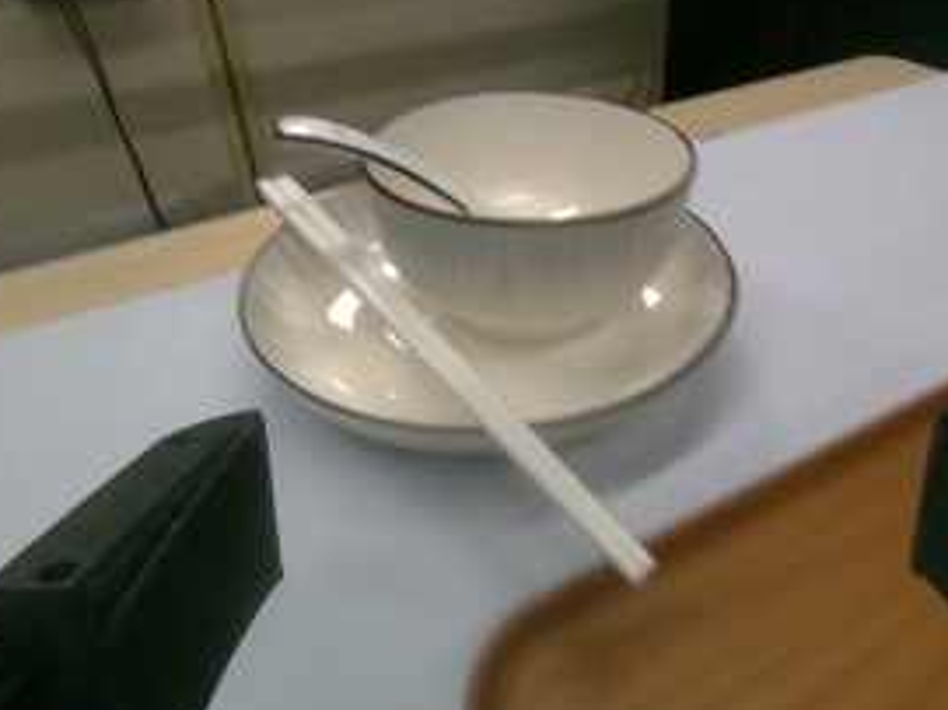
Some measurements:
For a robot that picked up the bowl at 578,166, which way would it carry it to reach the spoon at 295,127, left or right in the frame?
Left.
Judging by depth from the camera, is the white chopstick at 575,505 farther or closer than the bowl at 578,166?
Closer.
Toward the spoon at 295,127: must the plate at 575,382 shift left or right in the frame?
Left.
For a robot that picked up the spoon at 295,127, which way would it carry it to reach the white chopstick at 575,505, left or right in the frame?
Right.
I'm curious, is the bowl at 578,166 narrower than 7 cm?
No.
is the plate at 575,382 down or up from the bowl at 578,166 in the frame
Down.
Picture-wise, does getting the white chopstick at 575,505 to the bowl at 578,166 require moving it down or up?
Up.
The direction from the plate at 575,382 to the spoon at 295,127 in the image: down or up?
Up.
